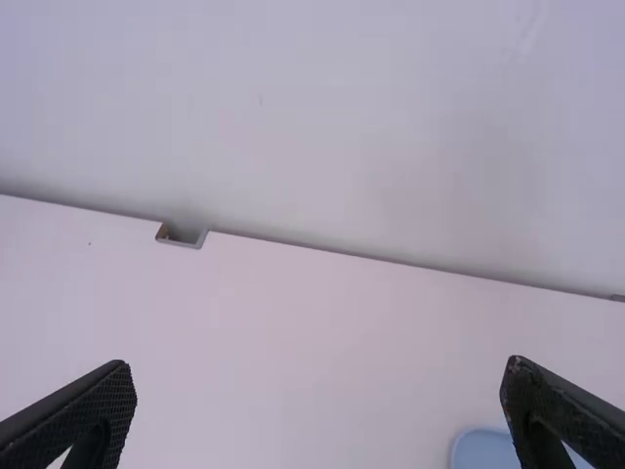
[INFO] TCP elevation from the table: 0.317 meters
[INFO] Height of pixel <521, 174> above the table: 0.156 meters
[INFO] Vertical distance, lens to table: 0.414 meters
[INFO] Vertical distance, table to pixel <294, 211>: 0.043 meters
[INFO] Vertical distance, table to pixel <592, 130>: 0.215 meters
